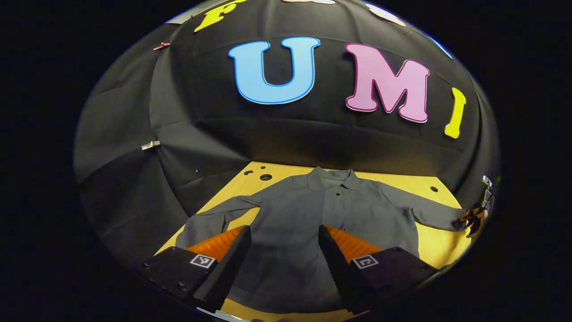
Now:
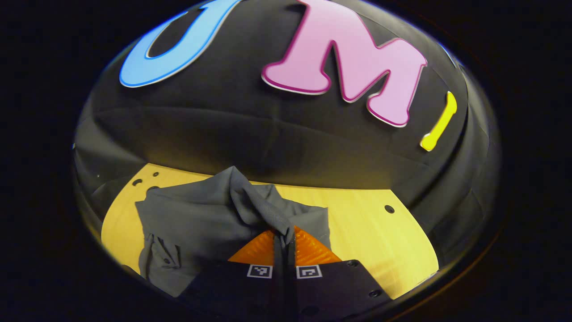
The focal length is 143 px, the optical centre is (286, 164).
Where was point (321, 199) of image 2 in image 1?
[383, 180]
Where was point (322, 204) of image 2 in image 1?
[385, 184]
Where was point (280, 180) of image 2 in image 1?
[354, 167]
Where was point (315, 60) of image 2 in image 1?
[368, 93]
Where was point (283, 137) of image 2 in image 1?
[359, 136]
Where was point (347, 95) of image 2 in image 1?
[387, 109]
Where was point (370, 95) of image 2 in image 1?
[399, 107]
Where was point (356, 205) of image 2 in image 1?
[407, 183]
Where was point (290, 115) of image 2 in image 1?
[361, 123]
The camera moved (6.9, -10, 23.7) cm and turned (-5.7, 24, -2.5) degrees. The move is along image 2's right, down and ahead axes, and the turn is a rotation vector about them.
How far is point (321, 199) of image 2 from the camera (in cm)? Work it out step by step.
In image 1: (383, 180)
Lens distortion: too large to triangulate
Estimated depth ≈ 44.7 cm
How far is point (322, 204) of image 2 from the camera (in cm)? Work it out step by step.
In image 1: (385, 184)
Lens distortion: too large to triangulate
Estimated depth ≈ 42.9 cm
